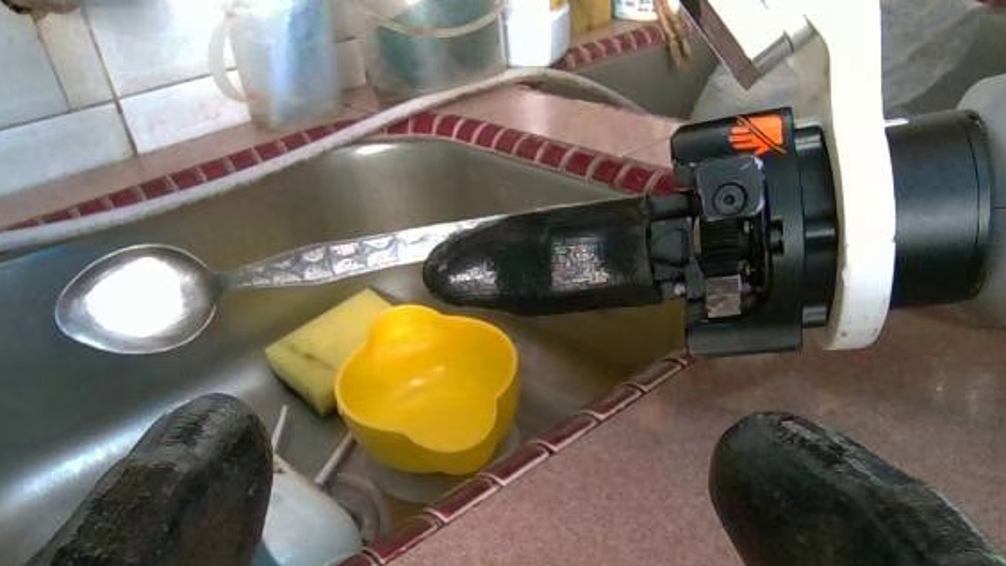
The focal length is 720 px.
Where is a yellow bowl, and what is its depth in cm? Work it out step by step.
Pixel: (425, 388)
Endpoints: (337, 369), (515, 414)
Apparent size = √((515 - 337)² + (414 - 369)²) = 184 px
Real size ≈ 10.7 cm
Depth = focal length × real size / apparent size = 720 × 10.7 / 184 = 41.9 cm
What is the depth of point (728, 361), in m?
0.230
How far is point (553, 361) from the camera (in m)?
0.461
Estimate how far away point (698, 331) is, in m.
0.181
